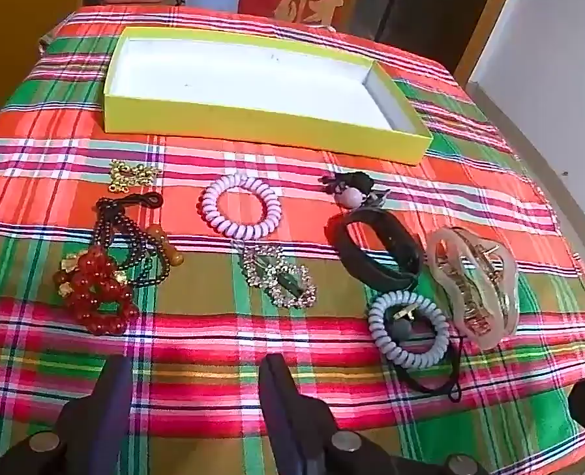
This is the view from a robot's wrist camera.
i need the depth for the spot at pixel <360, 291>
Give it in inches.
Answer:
Looks like 10 in.
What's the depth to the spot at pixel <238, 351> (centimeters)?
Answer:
20 cm or so.
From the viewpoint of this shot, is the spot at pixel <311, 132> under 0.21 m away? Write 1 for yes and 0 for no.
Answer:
0
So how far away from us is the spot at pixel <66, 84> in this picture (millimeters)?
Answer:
305 mm or so.
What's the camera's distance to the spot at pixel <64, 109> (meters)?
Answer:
Somewhere near 0.28 m.
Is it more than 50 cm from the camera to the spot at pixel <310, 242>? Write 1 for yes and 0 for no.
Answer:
0
